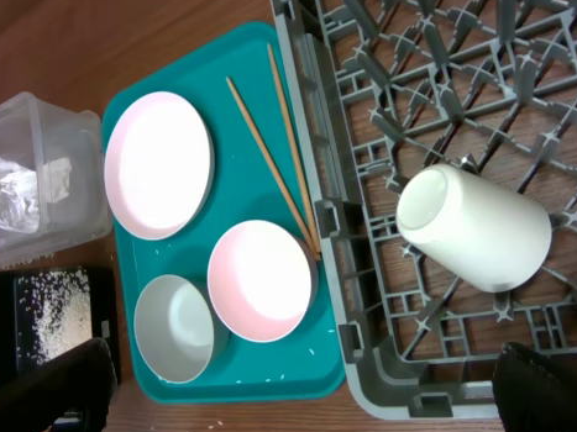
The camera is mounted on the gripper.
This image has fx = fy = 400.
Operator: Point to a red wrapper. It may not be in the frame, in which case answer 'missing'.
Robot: missing
Operator: Any white cup in view? Answer yes or no.
Robot: Yes
